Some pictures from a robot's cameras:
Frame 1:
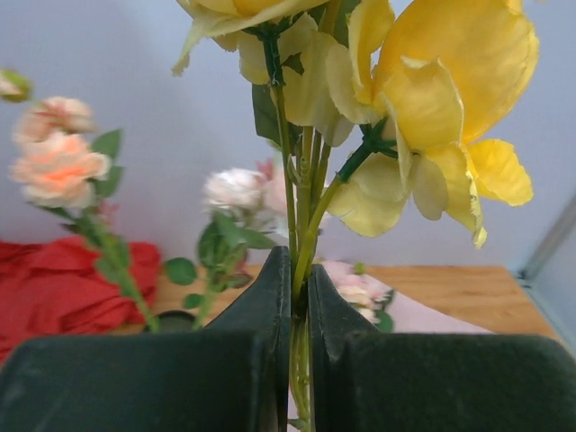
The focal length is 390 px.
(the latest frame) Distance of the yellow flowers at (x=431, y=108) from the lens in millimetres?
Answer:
79
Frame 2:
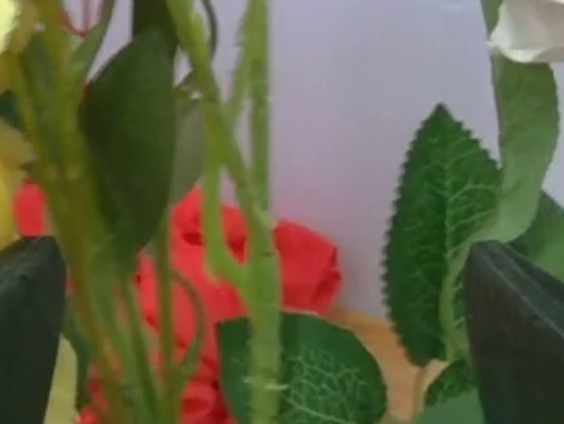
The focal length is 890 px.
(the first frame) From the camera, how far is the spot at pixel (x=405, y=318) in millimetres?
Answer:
780
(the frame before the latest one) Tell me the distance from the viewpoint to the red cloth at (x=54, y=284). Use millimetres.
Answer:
642
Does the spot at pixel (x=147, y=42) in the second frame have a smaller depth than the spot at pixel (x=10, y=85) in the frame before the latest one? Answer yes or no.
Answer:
yes
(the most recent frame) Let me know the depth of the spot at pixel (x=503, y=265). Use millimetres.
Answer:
133
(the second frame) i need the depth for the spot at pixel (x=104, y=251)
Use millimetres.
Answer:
171
